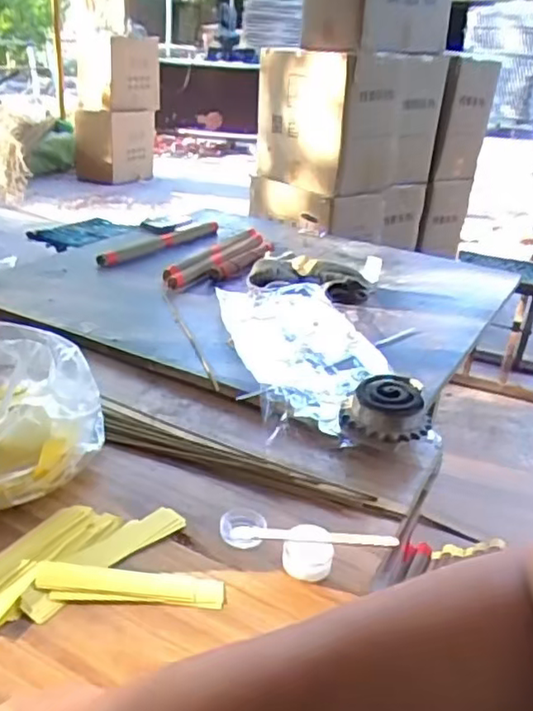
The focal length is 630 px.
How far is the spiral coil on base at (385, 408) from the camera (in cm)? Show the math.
Edge pixels: (339, 416), (430, 417)
Real size ≈ 9.3 cm
Size in pixels = √((430 − 339)² + (417 − 416)²) = 91 px
Depth = focal length × real size ÷ size in pixels = 630 × 9.3 ÷ 91 = 64.4 cm
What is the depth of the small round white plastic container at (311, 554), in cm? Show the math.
Edge pixels: (308, 524), (308, 582)
Real size ≈ 4.4 cm
Size in pixels = 582 − 524 = 58 px
Depth = focal length × real size ÷ size in pixels = 630 × 4.4 ÷ 58 = 47.8 cm
